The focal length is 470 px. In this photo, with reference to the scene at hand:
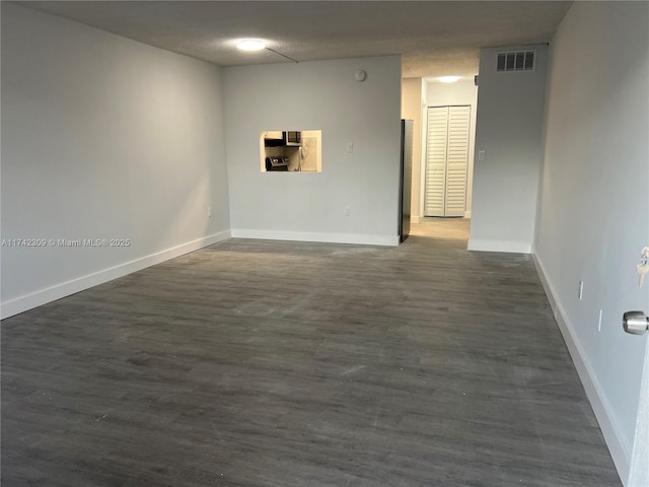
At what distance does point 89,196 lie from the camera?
4.41m

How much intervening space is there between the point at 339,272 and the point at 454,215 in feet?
15.3

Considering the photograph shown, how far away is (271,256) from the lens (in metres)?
5.77

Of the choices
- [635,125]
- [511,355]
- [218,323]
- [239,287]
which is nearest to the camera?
[635,125]

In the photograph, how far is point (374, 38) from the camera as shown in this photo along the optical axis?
476cm

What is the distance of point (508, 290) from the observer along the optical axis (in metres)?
4.26

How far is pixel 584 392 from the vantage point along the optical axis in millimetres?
2475

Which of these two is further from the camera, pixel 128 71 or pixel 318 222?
pixel 318 222

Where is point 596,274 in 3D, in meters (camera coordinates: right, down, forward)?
(1.41, 0.16, 2.42)

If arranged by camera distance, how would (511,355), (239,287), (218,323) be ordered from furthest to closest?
(239,287), (218,323), (511,355)

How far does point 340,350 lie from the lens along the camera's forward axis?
3051mm

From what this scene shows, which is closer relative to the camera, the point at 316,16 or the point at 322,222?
the point at 316,16

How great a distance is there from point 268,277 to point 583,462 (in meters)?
3.35

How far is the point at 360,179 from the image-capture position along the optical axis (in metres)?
6.25

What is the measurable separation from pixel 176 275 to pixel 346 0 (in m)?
3.10

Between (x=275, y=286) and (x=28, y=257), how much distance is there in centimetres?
208

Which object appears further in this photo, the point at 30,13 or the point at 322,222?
the point at 322,222

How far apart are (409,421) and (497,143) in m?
4.31

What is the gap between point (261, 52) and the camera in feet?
18.1

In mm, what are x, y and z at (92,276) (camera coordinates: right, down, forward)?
(-2240, 319, 4512)

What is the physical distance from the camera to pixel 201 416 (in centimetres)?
231

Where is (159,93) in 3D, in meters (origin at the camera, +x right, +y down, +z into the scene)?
(-1.87, -1.70, 5.30)

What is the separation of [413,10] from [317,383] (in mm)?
2988
